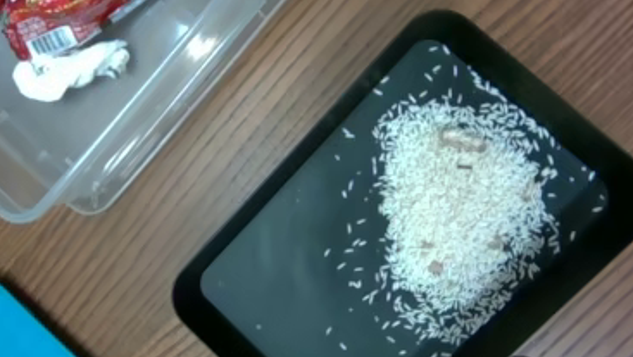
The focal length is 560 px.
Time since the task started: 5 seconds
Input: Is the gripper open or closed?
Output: Can't tell; no gripper is visible
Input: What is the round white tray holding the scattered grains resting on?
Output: The tray is black and rectangular, on a wooden surface
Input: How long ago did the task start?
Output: 5 seconds
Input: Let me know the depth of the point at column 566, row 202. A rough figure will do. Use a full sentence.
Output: In camera coordinates, the point at column 566, row 202 has a depth of 16 inches.
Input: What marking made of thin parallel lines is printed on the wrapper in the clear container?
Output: A barcode
